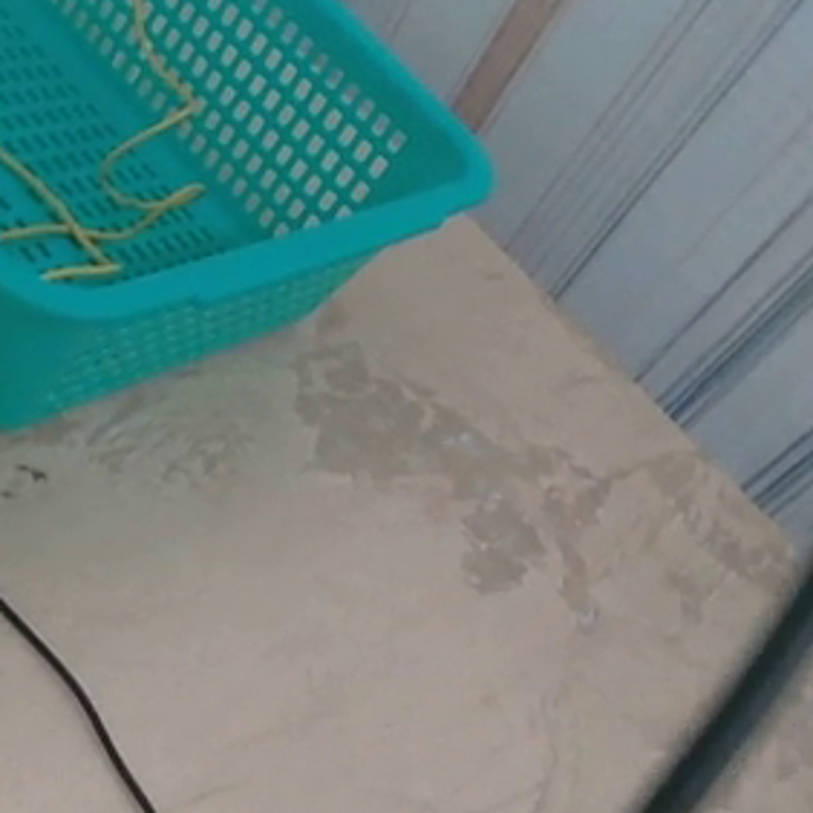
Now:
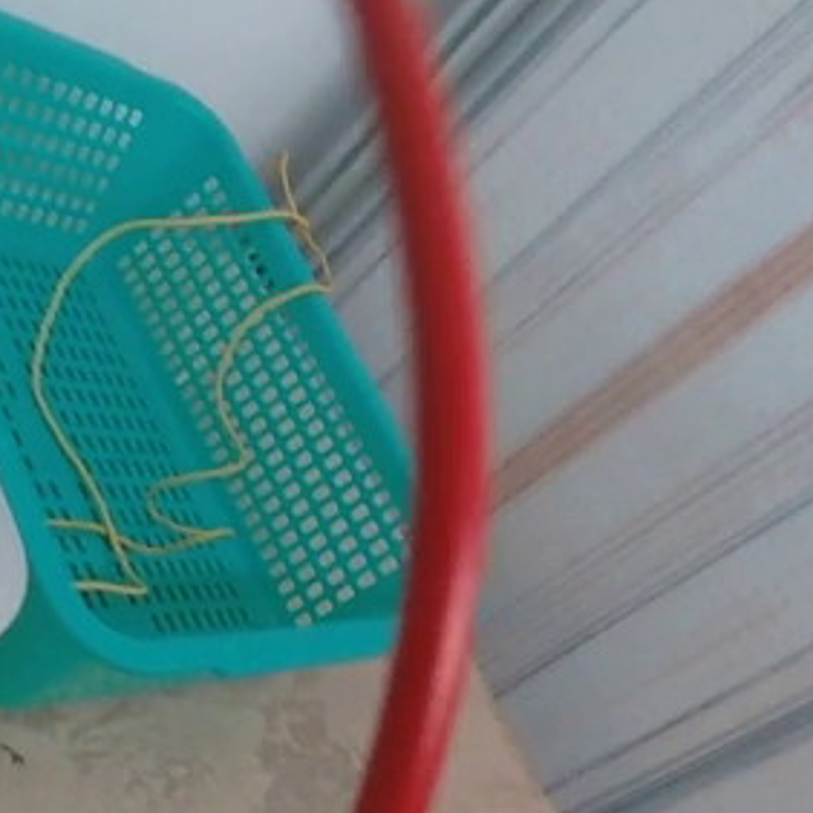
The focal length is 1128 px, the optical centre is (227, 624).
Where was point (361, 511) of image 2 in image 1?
[334, 117]
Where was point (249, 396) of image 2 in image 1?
[179, 36]
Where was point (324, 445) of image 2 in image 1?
[273, 58]
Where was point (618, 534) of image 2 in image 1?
[641, 67]
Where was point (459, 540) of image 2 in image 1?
moved
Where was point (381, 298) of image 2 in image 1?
out of view
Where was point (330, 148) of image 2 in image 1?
out of view
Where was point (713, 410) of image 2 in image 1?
out of view
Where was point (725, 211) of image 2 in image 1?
out of view
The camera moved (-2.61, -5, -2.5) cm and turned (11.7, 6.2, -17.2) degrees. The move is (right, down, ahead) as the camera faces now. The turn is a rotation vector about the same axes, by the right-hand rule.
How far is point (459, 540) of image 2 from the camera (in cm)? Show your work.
In image 1: it moved, so can't triangulate
Estimated depth: about 4.6 cm
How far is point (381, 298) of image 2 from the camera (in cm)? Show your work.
In image 1: out of view, so can't triangulate
Estimated depth: about 82.7 cm
